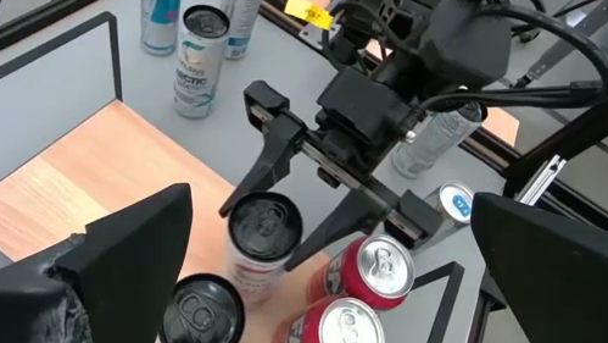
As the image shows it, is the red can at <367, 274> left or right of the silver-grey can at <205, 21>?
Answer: right
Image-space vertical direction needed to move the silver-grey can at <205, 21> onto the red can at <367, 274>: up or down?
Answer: down
